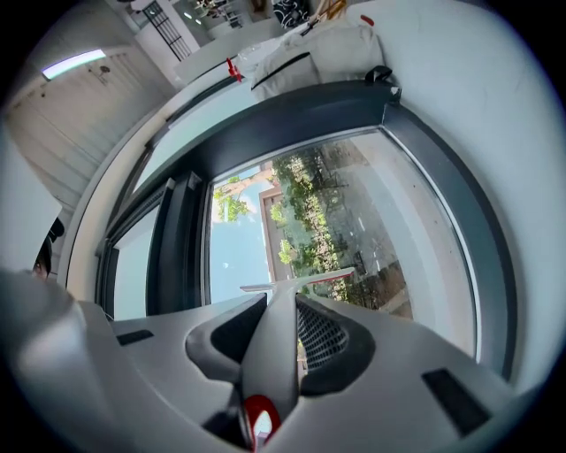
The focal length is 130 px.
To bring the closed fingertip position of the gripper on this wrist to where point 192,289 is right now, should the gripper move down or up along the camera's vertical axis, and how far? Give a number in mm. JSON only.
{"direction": "down", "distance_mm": 85}

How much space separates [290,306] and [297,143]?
387 mm

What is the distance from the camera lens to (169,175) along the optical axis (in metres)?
0.323

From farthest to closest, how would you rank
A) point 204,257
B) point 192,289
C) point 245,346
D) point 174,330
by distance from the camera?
point 204,257
point 192,289
point 245,346
point 174,330

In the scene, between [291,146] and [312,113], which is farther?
[291,146]

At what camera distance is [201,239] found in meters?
0.315

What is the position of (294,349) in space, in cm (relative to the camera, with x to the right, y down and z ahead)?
(0.7, 7.5, 6.5)

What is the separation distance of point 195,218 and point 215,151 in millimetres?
188

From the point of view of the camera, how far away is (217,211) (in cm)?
38.3

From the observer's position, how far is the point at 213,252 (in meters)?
0.339

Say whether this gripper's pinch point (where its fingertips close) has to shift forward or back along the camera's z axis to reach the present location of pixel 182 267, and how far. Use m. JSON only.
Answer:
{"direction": "forward", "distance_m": 0.162}

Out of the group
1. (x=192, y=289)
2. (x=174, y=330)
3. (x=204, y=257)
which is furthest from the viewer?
(x=204, y=257)

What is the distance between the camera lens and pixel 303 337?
0.292 ft

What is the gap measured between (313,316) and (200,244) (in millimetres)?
324

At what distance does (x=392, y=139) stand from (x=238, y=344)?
0.518 meters

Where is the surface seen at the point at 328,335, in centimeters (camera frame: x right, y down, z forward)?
(2.7, 6.4, 6.5)

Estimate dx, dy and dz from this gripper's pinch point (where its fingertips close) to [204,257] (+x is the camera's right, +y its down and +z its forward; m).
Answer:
(-0.190, 0.023, 0.201)

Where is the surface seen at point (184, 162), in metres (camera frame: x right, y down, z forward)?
(-0.276, -0.185, 0.305)

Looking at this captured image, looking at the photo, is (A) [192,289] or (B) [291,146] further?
(B) [291,146]

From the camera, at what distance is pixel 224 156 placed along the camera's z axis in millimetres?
329

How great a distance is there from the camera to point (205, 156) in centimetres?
31.2

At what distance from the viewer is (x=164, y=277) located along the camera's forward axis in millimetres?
216

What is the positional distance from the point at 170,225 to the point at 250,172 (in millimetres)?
268

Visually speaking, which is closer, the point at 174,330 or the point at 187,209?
the point at 174,330

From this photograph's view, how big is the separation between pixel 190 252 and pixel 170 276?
0.087 meters

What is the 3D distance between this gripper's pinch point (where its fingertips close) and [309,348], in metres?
0.053

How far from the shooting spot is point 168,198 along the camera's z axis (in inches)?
12.08
